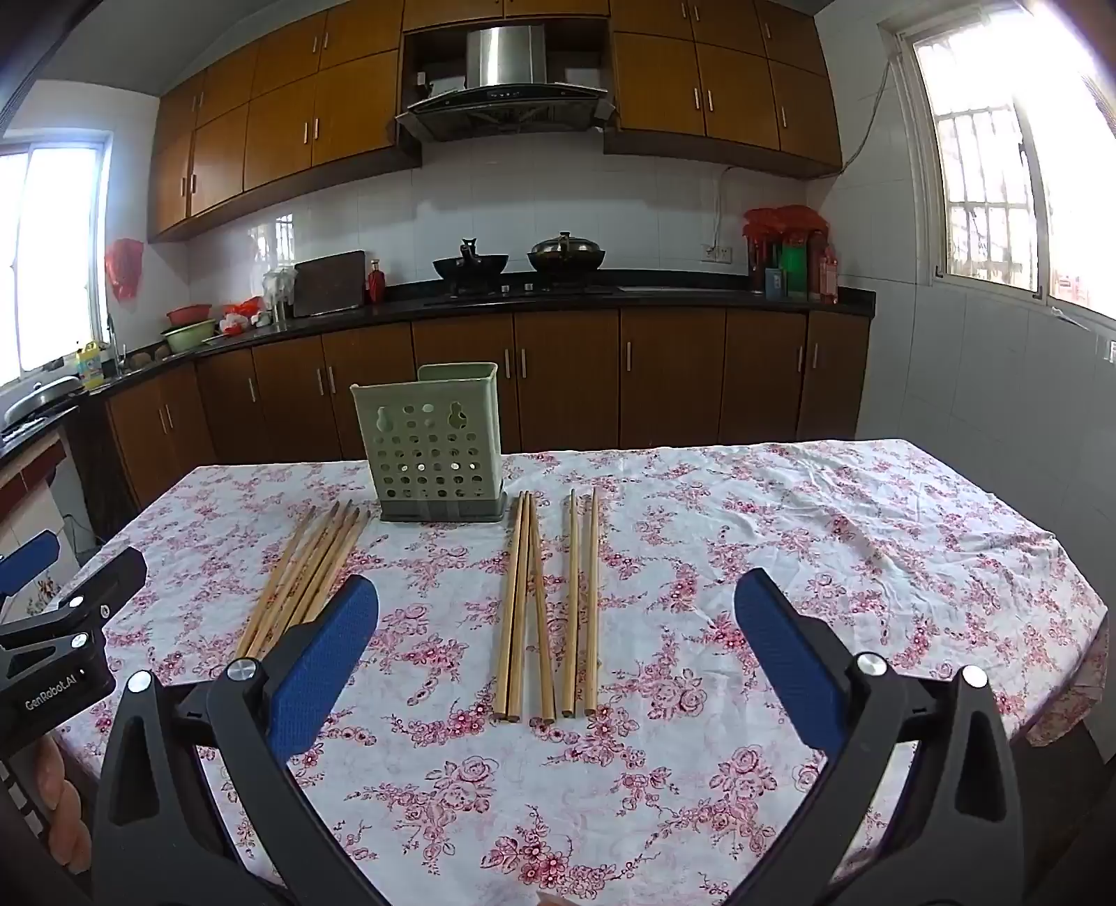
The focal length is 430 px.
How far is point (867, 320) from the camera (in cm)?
145.5
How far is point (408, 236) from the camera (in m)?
1.801
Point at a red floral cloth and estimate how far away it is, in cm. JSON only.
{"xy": [653, 800], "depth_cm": 15.8}
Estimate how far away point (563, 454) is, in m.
0.543
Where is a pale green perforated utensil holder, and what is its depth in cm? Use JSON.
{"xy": [432, 432], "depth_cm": 37.0}
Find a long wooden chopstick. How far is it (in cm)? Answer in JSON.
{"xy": [575, 558], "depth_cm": 34.3}
